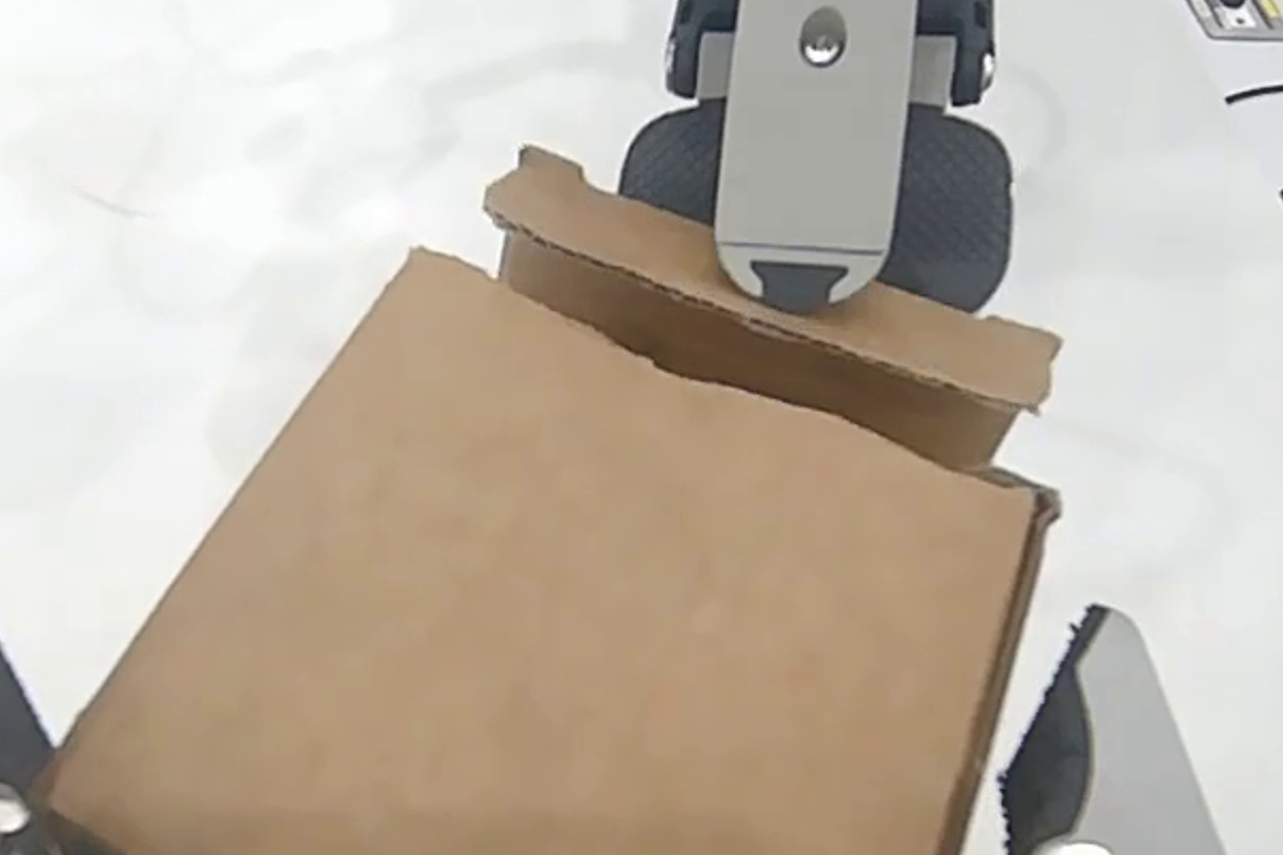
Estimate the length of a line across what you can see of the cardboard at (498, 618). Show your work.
Real span ≈ 8.2 cm
Opposite edges: (222, 519), (974, 790)
Span in the image = sqrt((974 - 222)^2 + (790 - 519)^2) = 799 px
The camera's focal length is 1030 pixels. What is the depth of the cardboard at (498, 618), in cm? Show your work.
Distance = focal length * real span / span in the image = 1030 * 8.2 / 799 = 10.6 cm
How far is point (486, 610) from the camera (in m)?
0.10
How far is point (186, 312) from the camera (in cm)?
22.2
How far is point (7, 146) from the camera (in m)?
0.24
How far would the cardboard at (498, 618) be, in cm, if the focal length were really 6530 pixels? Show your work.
Distance = focal length * real span / span in the image = 6530 * 8.2 / 799 = 67.0 cm
